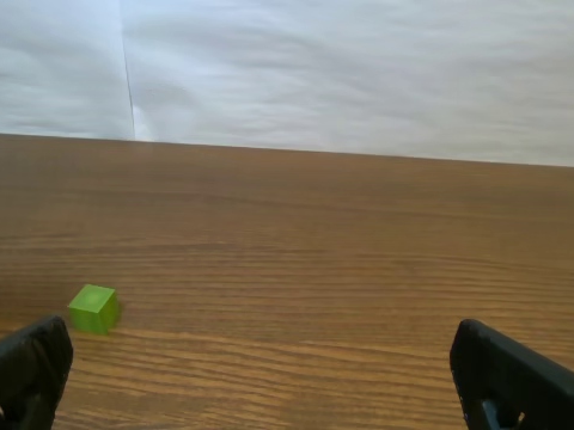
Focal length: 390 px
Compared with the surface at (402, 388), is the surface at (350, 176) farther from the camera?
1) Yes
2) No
1
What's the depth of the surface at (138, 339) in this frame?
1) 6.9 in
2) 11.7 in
2
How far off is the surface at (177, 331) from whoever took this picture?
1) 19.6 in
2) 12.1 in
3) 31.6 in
2
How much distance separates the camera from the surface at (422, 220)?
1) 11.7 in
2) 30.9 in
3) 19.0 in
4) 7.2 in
3
